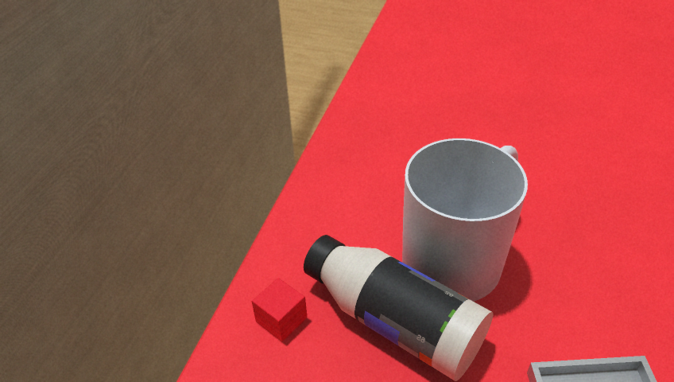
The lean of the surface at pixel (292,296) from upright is 90 deg.
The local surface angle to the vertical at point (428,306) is 75 deg.
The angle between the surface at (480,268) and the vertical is 2 deg.
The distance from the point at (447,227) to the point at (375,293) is 2 in.
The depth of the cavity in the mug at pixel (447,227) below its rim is 3 in.
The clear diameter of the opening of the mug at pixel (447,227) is 3 in.
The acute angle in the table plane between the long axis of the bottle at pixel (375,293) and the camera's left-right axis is 37 deg.
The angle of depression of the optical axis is 44 deg.
